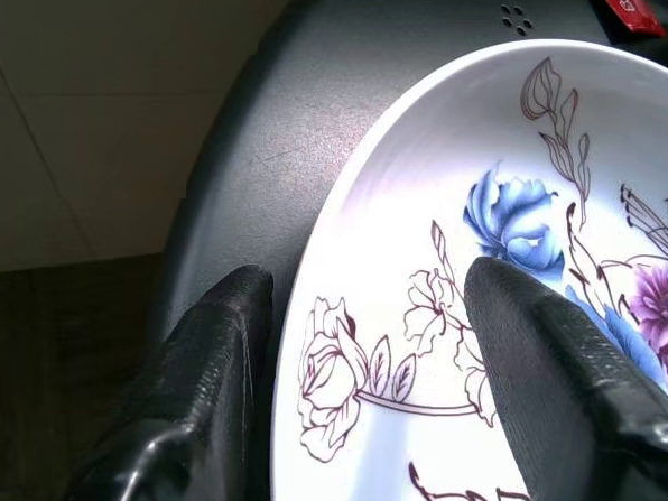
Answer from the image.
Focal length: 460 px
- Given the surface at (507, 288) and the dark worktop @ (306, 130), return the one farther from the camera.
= dark worktop @ (306, 130)
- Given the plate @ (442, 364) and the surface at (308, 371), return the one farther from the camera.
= plate @ (442, 364)
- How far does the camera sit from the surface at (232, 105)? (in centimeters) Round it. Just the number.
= 14
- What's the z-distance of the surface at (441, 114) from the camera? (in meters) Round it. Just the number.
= 0.13
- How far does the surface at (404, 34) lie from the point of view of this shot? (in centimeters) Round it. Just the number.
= 17
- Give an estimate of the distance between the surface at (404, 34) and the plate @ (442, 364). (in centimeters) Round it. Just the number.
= 12
